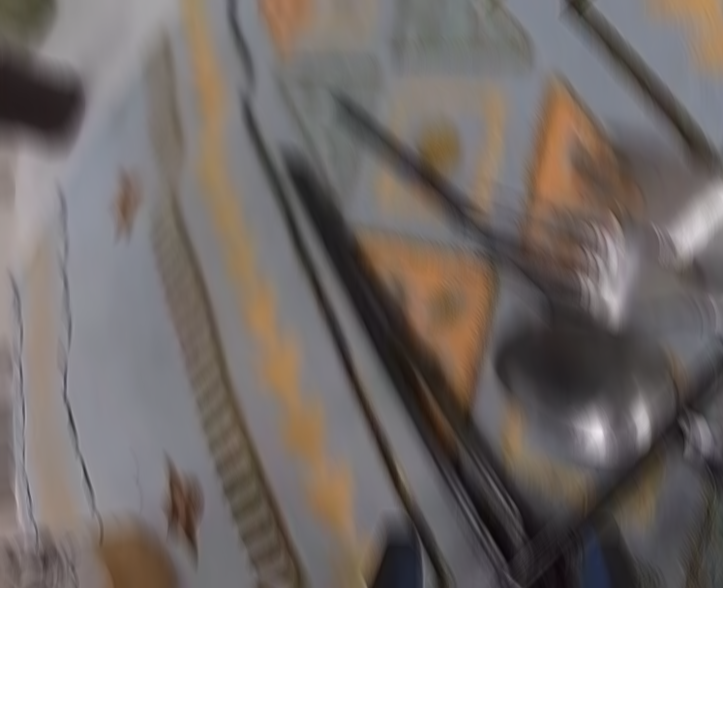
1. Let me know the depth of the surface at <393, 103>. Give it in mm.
219 millimetres
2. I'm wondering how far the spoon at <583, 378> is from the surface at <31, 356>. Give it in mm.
483 millimetres
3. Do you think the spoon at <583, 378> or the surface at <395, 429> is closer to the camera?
The spoon at <583, 378>
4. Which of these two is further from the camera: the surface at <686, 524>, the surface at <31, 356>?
The surface at <31, 356>
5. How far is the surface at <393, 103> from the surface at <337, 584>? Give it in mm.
179 millimetres
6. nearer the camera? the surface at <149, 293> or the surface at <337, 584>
The surface at <337, 584>
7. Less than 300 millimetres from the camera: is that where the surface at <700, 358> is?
Yes
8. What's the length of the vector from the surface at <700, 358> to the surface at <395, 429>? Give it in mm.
100 millimetres
